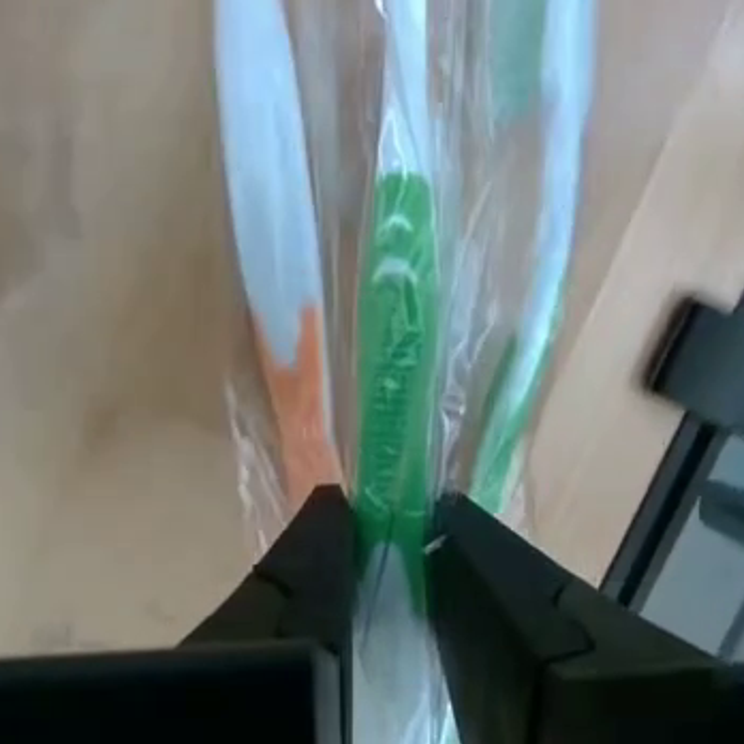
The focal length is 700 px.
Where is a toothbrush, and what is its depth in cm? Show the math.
Location: (253, 54)
Endpoints: (238, 257), (319, 247)
Apparent size = sqrt((319 - 238)^2 + (257 - 247)^2) = 82 px
Physical size ≈ 1.4 cm
Depth = focal length * physical size / apparent size = 700 * 1.4 / 82 = 12.0 cm
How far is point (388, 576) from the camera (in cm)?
9.3
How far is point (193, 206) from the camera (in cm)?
11.9
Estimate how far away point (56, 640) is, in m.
0.133
